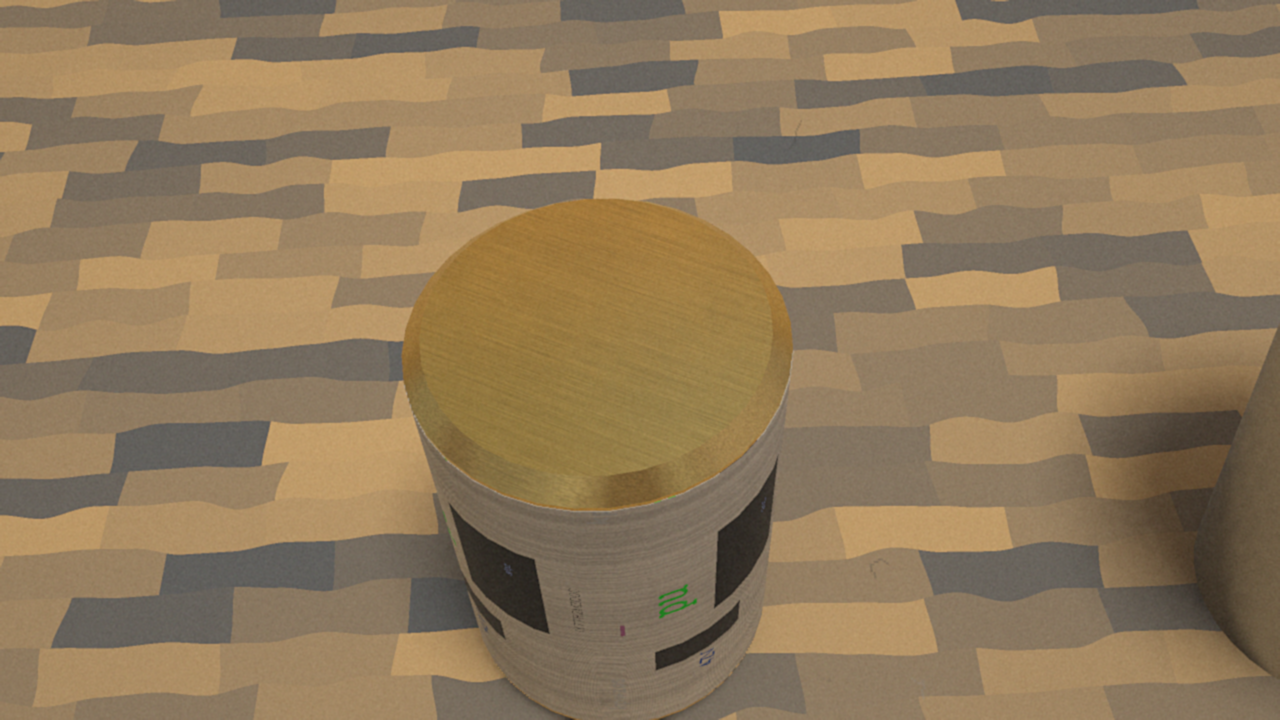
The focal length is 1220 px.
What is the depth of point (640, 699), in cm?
28.0
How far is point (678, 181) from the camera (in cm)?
40.5
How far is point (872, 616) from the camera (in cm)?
31.0
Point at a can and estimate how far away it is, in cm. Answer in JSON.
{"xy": [605, 447], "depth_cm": 21.2}
